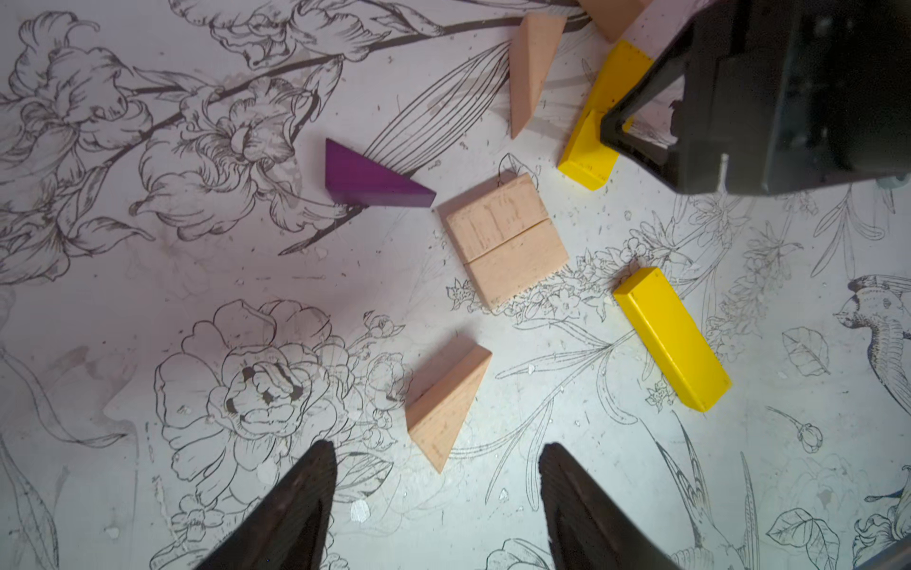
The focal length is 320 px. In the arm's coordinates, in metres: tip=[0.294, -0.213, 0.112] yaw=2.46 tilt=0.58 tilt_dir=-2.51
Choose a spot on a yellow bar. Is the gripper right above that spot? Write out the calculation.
Yellow bar: at (646, 298)
Where the gripper would land: (412, 383)
Gap right in the image ≈ 0.149 m
Gap up in the image ≈ 0.049 m
Image right, in the arm's axes = (cos(yaw), sin(yaw)) = (cos(2.46), sin(2.46)) = (-0.777, 0.630)
Image up, in the arm's axes = (-sin(yaw), cos(yaw)) = (-0.630, -0.777)
Move = gap right × image right + gap up × image up = 0.149 × (-0.777, 0.630) + 0.049 × (-0.630, -0.777) = (-0.147, 0.056) m
Target = tip + move = (0.294, -0.213) + (-0.147, 0.056) = (0.147, -0.157) m
Distance to move = √((-0.147)² + 0.056²) = 0.157 m
Lined up (within 0.02 m)? 0.157 ≥ 0.02, so no
